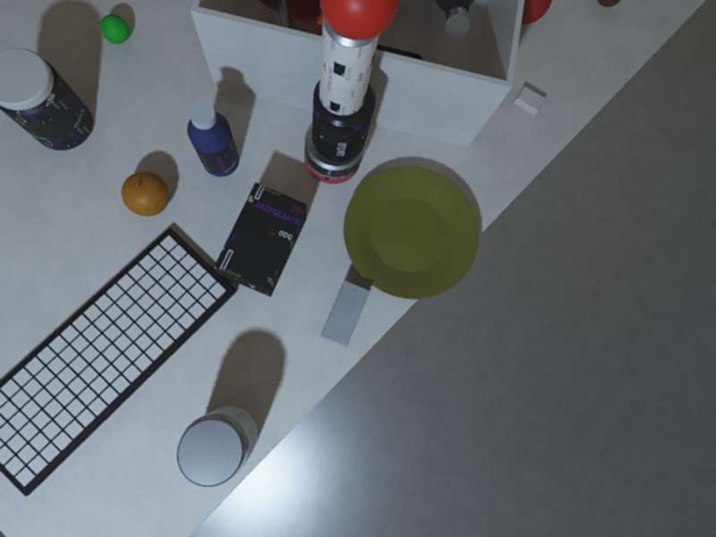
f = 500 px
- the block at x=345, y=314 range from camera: 671mm
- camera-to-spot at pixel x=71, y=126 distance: 672mm
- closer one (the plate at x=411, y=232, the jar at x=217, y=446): The jar
